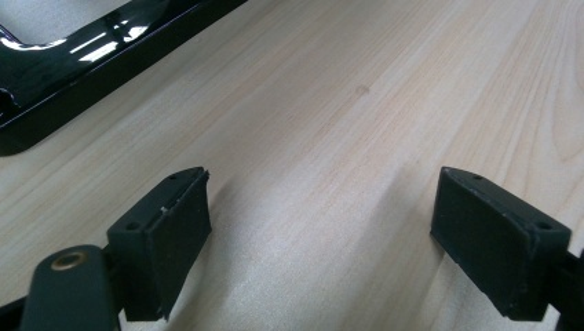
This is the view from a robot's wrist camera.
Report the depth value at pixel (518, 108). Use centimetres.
12.8 cm
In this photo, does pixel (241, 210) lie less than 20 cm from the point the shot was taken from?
yep
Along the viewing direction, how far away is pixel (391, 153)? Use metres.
0.117 m
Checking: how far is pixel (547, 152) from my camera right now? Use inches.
4.6 in
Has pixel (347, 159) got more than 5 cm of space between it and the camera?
yep
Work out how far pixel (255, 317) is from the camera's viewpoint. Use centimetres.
8.9 cm
